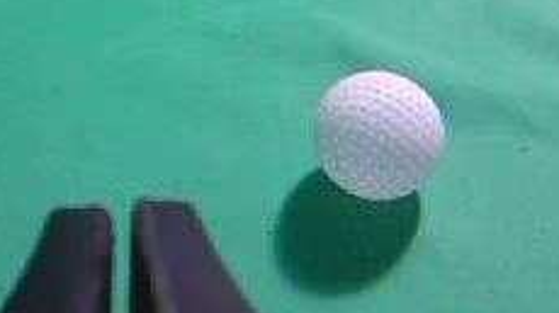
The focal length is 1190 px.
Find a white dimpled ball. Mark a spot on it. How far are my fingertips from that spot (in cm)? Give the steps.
Where the fingertips would meet: at (127, 296), depth ≈ 12.0 cm
White dimpled ball: at (377, 129), depth ≈ 36.2 cm
Forward = object depth - fingertip depth = 36.2 - 12.0 = 24.2 cm
Right of the fingertips ≈ 8.0 cm
Down from the fingertips ≈ 1.3 cm
Total distance = √(forward² + right² + down²) = √(24.2² + 8.0² + 1.3²) = 25.5 cm
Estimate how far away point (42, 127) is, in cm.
43.1
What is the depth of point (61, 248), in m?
0.105
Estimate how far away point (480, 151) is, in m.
0.395
